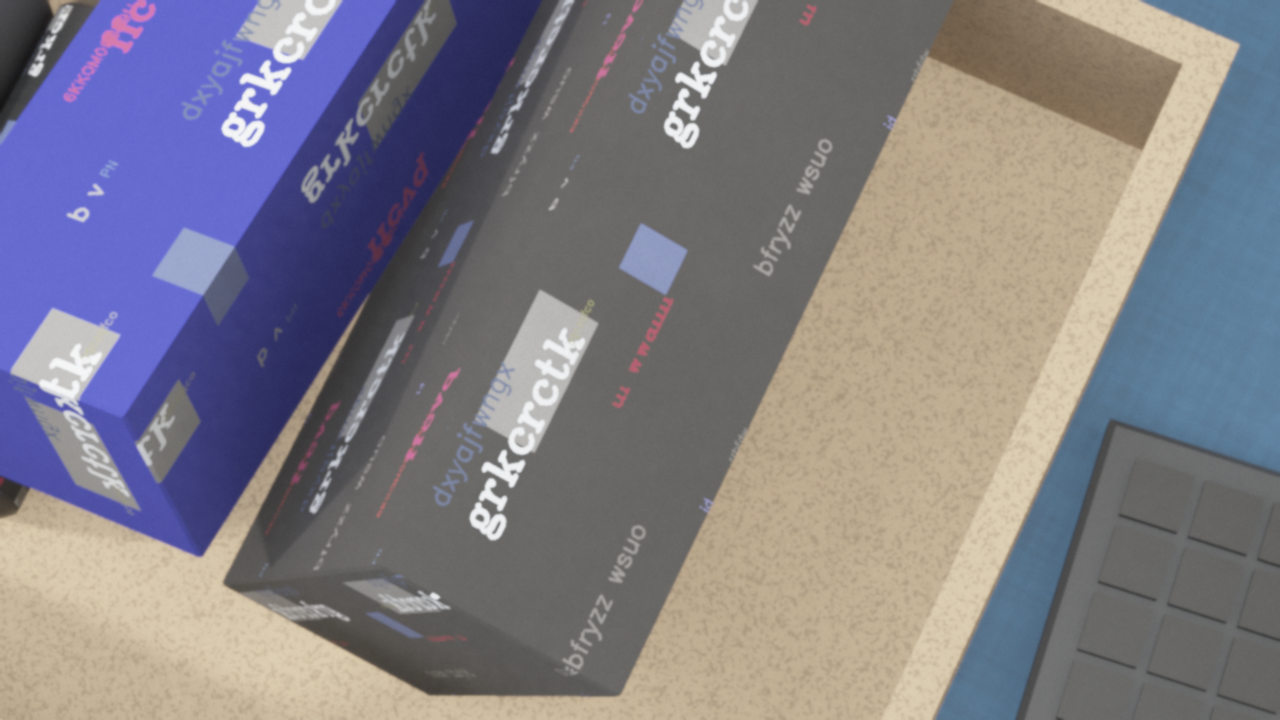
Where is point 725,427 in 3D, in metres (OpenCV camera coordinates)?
(0.020, 0.016, 0.857)

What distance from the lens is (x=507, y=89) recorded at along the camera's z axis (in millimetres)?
960

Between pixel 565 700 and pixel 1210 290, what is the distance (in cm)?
20.9

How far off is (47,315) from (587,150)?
0.134 meters

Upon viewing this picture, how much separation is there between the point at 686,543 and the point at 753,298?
59mm

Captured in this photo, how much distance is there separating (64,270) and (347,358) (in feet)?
0.356

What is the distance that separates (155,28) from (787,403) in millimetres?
204

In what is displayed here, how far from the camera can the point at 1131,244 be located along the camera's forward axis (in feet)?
3.070

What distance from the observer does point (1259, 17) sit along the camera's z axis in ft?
3.388

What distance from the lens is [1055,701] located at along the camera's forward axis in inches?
38.13

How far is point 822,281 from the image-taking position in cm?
100.9

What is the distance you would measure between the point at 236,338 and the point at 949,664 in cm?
19.1

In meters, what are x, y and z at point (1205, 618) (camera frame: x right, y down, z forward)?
(0.148, 0.068, 0.974)

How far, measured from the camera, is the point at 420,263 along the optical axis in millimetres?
947

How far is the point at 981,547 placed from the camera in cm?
91.6

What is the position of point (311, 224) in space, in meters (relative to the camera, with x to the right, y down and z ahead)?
(-0.080, -0.033, 0.905)

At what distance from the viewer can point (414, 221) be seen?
3.132 feet

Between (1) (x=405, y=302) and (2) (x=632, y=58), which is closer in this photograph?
(2) (x=632, y=58)

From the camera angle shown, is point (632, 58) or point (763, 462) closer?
point (632, 58)

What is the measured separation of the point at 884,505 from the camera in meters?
0.992

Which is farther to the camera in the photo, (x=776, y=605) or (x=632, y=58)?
(x=776, y=605)
